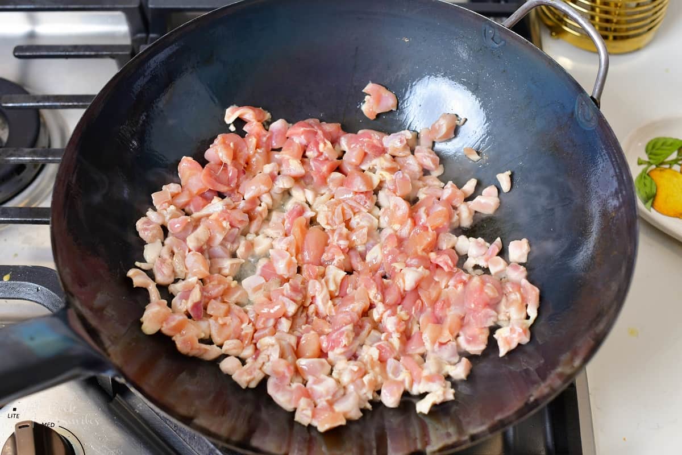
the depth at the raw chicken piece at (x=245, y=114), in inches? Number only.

20.5

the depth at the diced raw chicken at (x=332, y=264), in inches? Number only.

19.3

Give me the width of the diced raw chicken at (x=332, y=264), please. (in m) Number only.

0.223

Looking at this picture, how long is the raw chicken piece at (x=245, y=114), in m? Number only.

0.026

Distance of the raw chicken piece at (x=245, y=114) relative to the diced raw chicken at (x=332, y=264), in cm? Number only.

10.6

